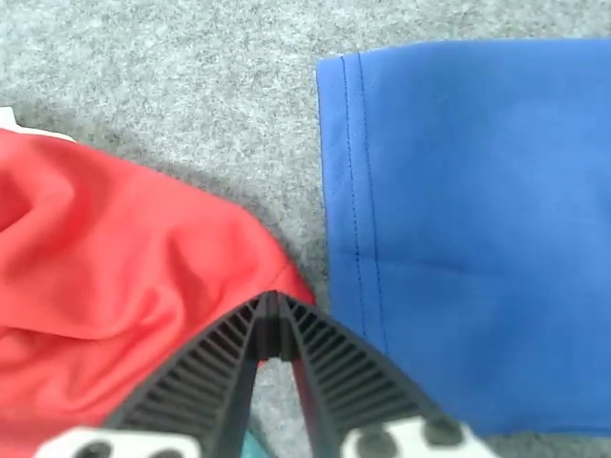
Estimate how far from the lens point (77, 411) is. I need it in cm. 13.8 centimetres
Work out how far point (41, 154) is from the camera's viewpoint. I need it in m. 0.147 metres
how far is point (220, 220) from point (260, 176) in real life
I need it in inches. 1.4 inches
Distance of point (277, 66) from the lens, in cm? 19.5 centimetres
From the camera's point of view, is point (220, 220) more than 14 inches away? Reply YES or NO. NO
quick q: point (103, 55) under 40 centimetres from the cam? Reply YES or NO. YES
